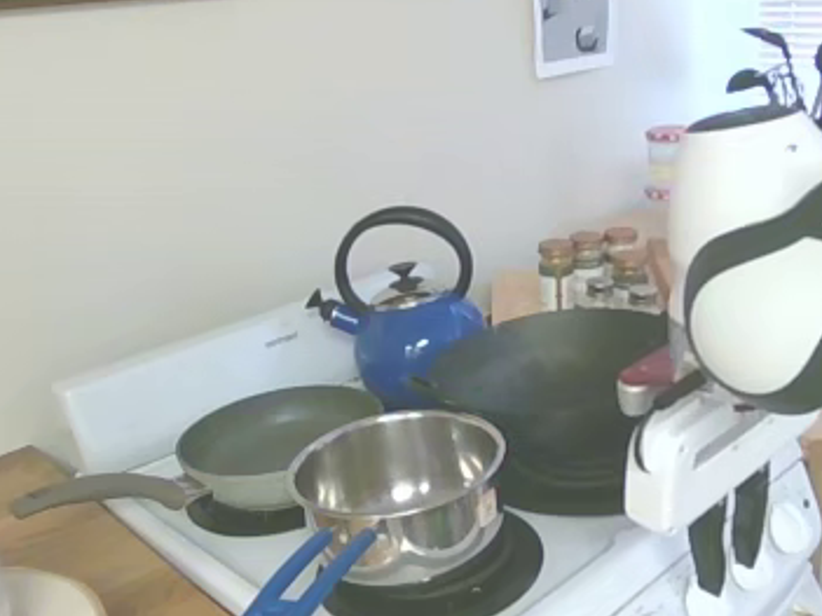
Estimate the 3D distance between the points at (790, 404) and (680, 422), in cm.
12.3
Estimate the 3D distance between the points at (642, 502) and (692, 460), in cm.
4.2
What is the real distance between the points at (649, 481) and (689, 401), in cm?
5.8
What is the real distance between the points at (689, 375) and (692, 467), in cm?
5.9
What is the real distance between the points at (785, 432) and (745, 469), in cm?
5.1
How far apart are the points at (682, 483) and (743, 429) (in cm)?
7.1
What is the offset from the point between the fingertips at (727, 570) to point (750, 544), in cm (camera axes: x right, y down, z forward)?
1.6, -2.1, -0.7
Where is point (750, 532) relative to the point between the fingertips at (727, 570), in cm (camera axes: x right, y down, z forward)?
1.5, -3.1, -1.1
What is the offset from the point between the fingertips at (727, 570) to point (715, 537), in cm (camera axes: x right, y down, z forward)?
-2.1, -3.5, -4.7
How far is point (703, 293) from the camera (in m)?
0.467
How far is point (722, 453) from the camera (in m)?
0.614
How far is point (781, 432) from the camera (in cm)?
66.3
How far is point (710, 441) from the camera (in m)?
0.605
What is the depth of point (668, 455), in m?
0.573
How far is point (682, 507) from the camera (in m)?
0.597
